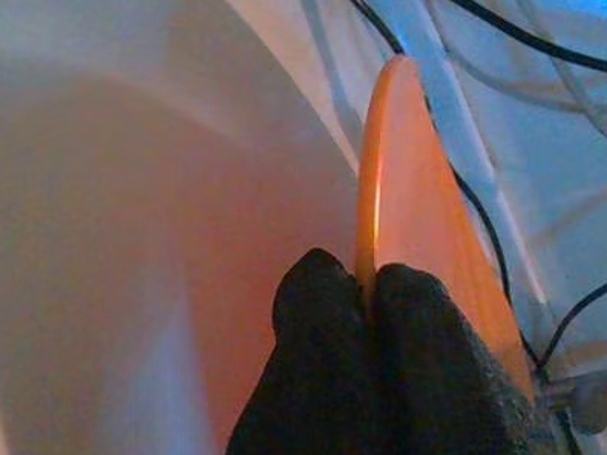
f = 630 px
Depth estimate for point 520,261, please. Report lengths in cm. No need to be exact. Roughly 52cm from the viewpoint.
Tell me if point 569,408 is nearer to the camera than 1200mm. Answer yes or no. yes
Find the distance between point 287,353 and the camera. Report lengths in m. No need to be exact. It's 0.07m away.
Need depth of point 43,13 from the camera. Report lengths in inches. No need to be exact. Point 43,13 sits about 5in away.
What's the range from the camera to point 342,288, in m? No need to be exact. Roughly 0.08m.
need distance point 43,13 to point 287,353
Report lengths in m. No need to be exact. I get 0.09m.
